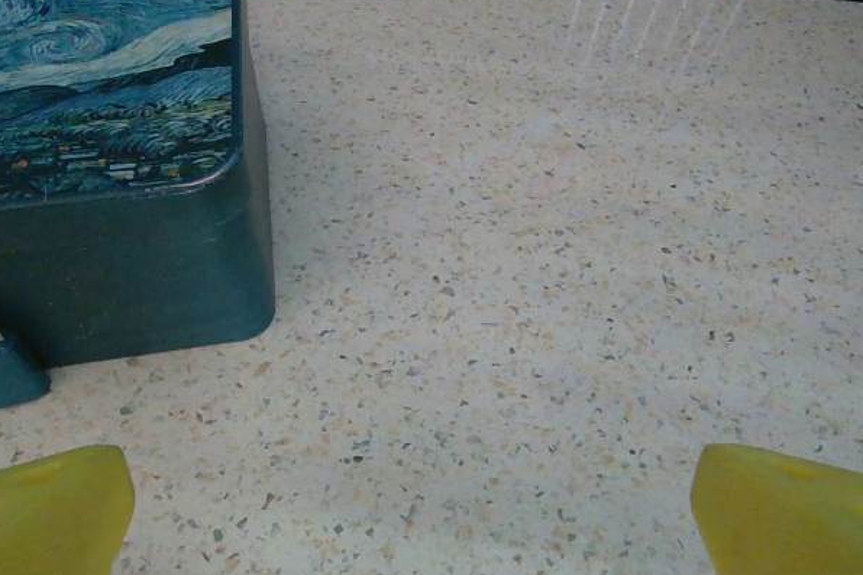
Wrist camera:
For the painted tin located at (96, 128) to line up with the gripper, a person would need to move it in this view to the right.
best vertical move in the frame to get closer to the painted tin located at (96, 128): up
